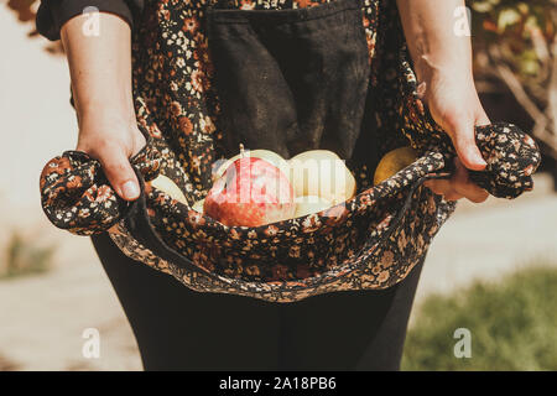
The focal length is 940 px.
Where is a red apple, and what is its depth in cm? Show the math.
Position in the image: (250, 194)
Opposite edges: (206, 199), (292, 191)
Apparent span = √((292 − 206)² + (199 − 191)²) = 86 px
Actual span ≈ 8.0 cm
Depth = focal length × actual span ÷ apparent span = 940 × 8.0 ÷ 86 = 87.4 cm
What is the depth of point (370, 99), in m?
0.918
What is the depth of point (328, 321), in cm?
97.0
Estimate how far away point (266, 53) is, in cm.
89.2
